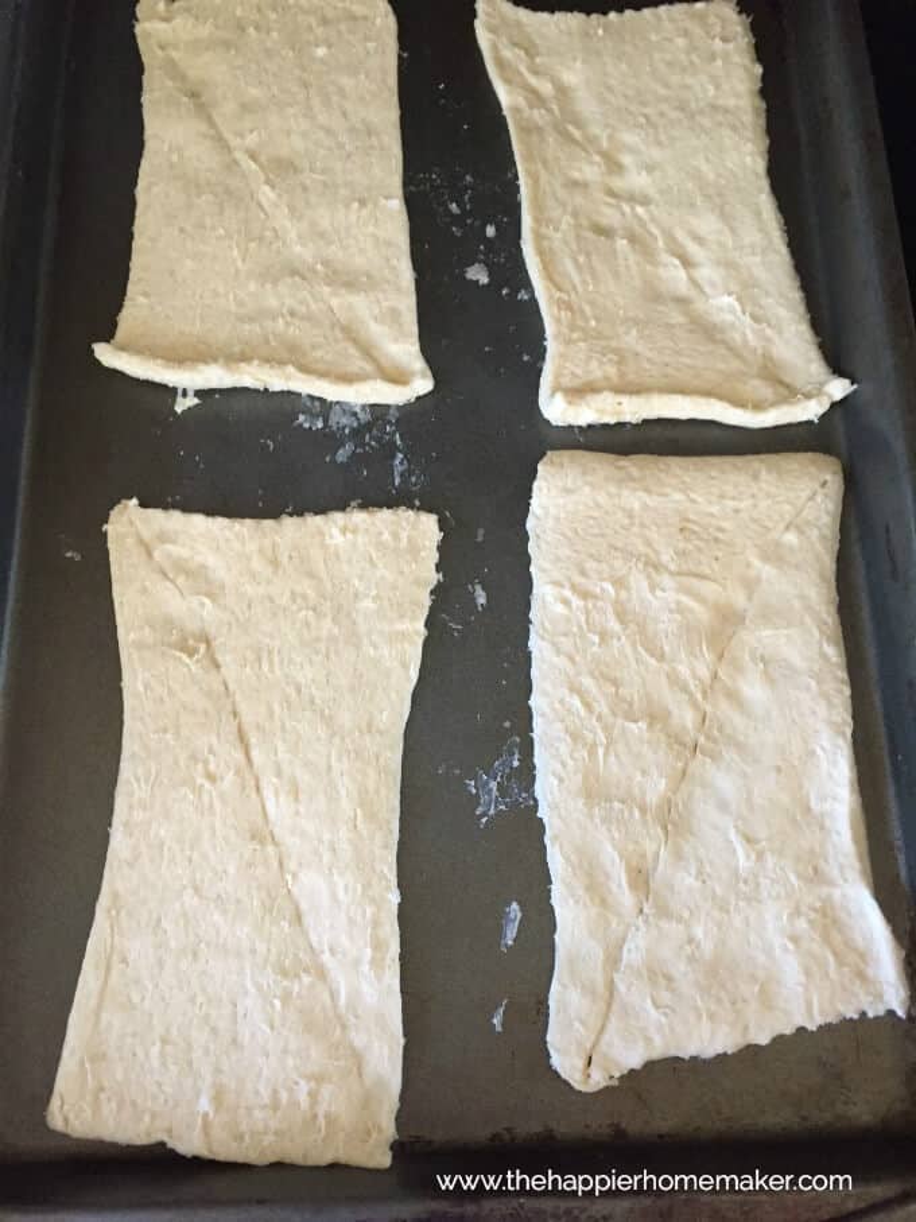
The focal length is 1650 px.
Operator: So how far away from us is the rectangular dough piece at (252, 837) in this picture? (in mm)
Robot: roughly 428mm
